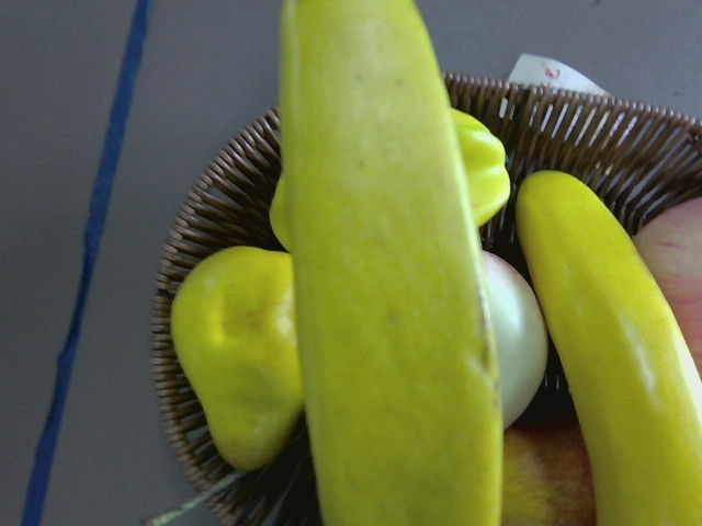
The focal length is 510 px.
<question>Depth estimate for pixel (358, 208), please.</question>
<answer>Maybe 3.6 inches.</answer>
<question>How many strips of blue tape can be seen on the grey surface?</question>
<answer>There is one strip of blue tape.</answer>
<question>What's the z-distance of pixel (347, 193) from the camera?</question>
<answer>That's 3.6 inches.</answer>
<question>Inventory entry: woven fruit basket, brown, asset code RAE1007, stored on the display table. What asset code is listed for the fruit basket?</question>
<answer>The asset code listed is RAE1007.</answer>
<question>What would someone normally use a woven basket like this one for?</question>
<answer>It is normally used for holding or carrying things such as fruit.</answer>
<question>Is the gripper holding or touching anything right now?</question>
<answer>No gripper fingers are visible</answer>
